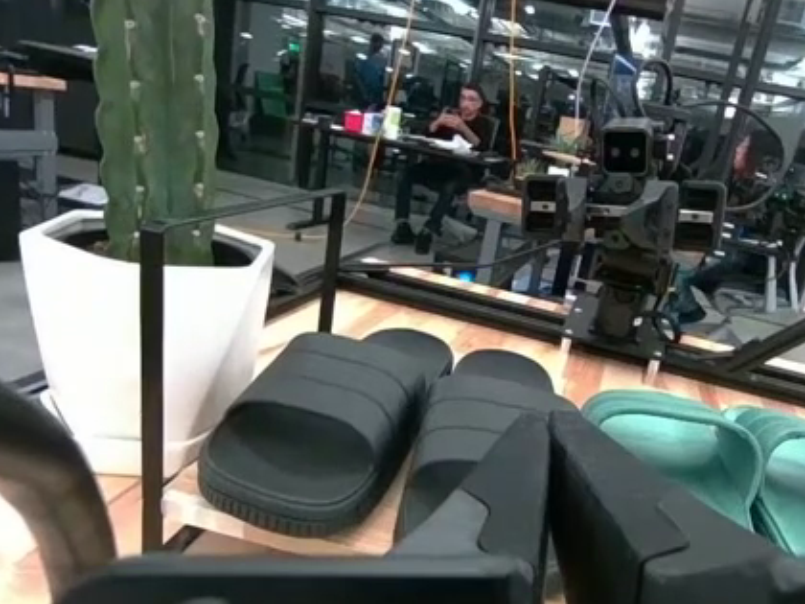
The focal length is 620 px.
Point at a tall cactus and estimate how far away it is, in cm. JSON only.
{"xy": [152, 14], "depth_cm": 33.9}
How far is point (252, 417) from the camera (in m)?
0.337
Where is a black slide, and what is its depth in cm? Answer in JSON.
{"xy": [305, 449], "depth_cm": 32.6}
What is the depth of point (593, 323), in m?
0.802
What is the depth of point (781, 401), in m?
0.751
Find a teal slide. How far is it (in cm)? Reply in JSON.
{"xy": [671, 430], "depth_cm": 44.4}
